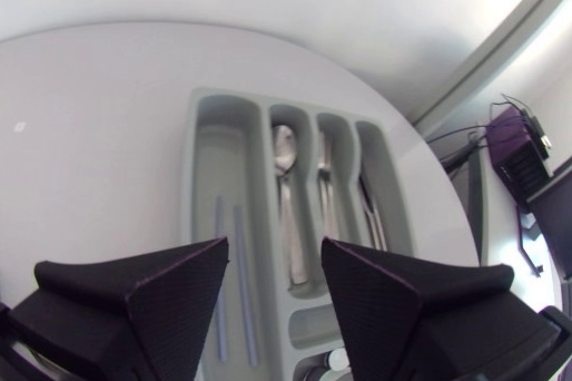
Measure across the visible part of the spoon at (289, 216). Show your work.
Real span ≈ 19.7 cm
Opposite edges: (283, 123), (295, 284)
Span in the image = sqrt((295 - 283)^2 + (284 - 123)^2) = 161 px
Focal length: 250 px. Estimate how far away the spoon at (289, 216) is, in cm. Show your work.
Distance = focal length * real span / span in the image = 250 * 19.7 / 161 = 30.6 cm
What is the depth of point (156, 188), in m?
0.259
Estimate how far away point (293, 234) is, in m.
0.286
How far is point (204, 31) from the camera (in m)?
0.420
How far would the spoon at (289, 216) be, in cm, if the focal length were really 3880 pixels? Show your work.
Distance = focal length * real span / span in the image = 3880 * 19.7 / 161 = 474.8 cm
